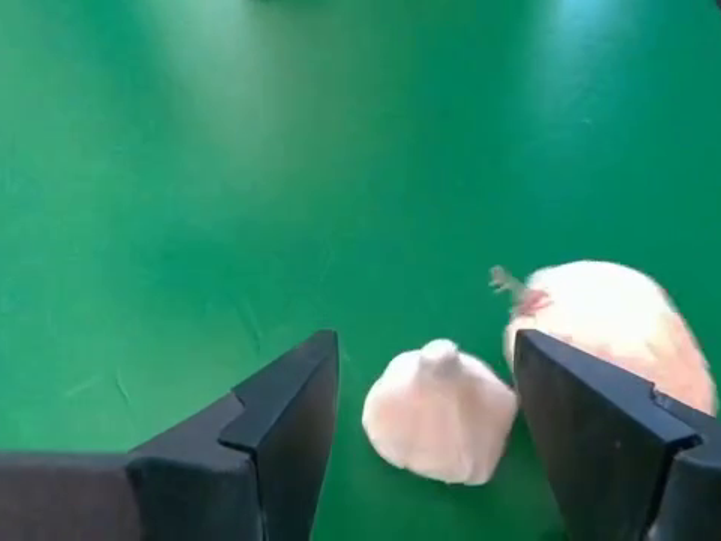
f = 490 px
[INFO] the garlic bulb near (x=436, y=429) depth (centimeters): 11
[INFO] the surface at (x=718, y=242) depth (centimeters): 17
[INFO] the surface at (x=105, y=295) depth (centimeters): 15
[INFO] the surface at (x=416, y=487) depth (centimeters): 13
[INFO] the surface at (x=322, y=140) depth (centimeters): 18
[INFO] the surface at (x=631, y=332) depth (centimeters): 11
